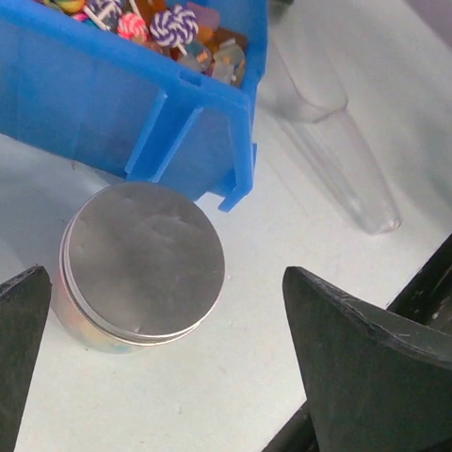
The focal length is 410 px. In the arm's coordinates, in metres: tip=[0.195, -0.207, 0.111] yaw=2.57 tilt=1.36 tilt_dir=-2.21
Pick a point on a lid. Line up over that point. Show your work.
Lid: pixel (142, 247)
Going straight down, the gripper lands at: (133, 305)
Gap right in the image ≈ 0.003 m
Gap up in the image ≈ 0.030 m
Image right, in the arm's axes = (cos(yaw), sin(yaw)) = (cos(2.57), sin(2.57)) = (-0.841, 0.541)
Image up, in the arm's axes = (-sin(yaw), cos(yaw)) = (-0.541, -0.841)
Move = gap right × image right + gap up × image up = 0.003 × (-0.841, 0.541) + 0.030 × (-0.541, -0.841) = (-0.019, -0.024) m
Target = tip + move = (0.195, -0.207) + (-0.019, -0.024) = (0.176, -0.231) m
Distance to move = √((-0.019)² + (-0.024)²) = 0.031 m
Lined up before the move (within 0.02 m)? 0.031 ≥ 0.02, so no
